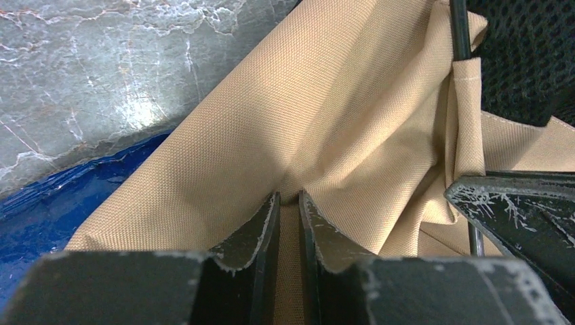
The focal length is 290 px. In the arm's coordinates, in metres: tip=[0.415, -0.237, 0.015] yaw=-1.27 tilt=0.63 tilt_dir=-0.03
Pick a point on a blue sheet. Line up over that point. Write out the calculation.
Blue sheet: pixel (67, 189)
Going straight down, the gripper lands at: (288, 199)
Error right in the picture: about -0.089 m
Error up in the picture: about 0.019 m
Picture right, in the arm's axes = (cos(yaw), sin(yaw)) = (cos(-1.27), sin(-1.27)) = (0.296, -0.955)
Picture up, in the arm's axes = (-sin(yaw), cos(yaw)) = (0.955, 0.296)
Move = error right * picture right + error up * picture up = -0.089 * (0.296, -0.955) + 0.019 * (0.955, 0.296) = (-0.008, 0.091) m
Goal = tip + move = (0.415, -0.237) + (-0.008, 0.091) = (0.407, -0.146) m
Length of the move = sqrt((-0.008)^2 + 0.091^2) = 0.091 m
Lined up before the move (within 0.02 m)? 0.091 >= 0.02, so no
